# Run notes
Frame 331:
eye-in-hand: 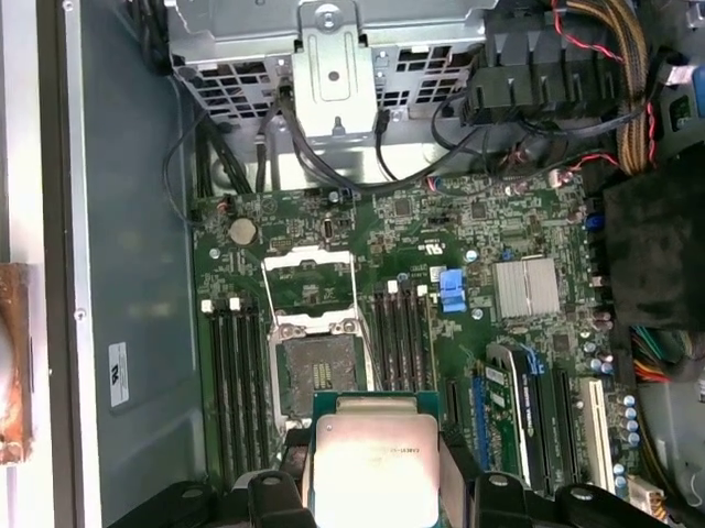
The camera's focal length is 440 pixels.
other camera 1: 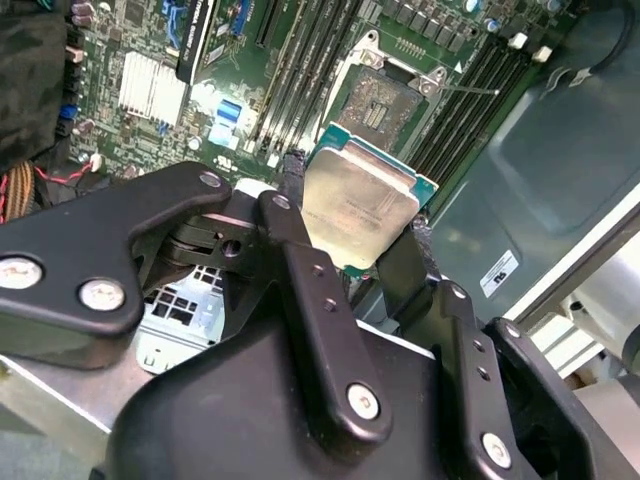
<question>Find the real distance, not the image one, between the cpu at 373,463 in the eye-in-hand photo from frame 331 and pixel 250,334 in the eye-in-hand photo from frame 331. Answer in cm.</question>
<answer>About 20.4 centimetres.</answer>
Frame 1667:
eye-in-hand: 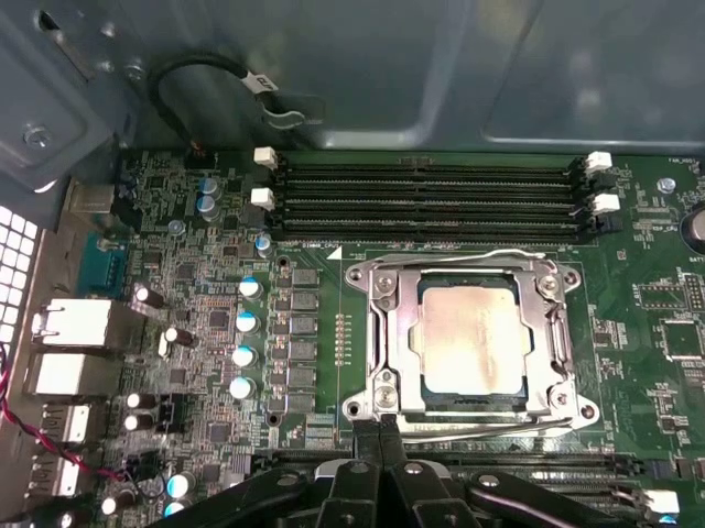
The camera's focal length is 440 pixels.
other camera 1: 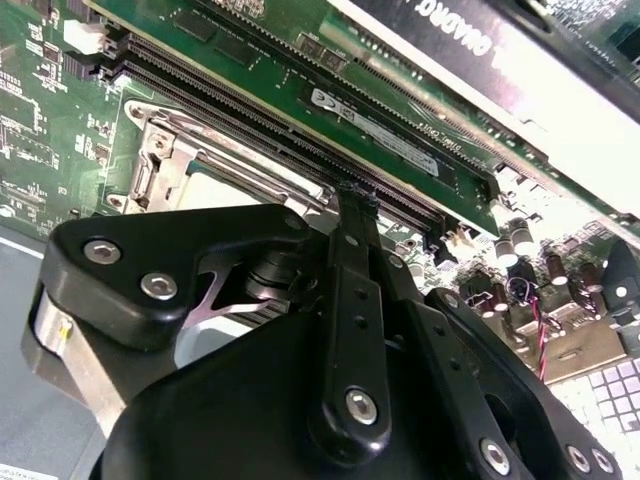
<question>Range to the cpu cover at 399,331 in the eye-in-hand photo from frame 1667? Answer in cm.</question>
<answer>About 17.8 centimetres.</answer>
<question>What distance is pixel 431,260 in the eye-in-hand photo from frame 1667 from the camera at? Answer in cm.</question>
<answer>About 19.0 centimetres.</answer>
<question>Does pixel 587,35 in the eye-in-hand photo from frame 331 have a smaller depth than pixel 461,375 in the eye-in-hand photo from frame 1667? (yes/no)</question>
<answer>No.</answer>
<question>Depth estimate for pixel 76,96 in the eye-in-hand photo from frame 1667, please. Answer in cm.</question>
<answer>About 13.8 centimetres.</answer>
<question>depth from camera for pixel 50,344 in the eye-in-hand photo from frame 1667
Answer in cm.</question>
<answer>About 15.5 centimetres.</answer>
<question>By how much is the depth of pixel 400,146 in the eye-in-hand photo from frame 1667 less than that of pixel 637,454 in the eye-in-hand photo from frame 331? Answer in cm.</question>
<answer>11.2 centimetres.</answer>
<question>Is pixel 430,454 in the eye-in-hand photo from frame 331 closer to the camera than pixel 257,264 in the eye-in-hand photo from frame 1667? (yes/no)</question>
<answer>Yes.</answer>
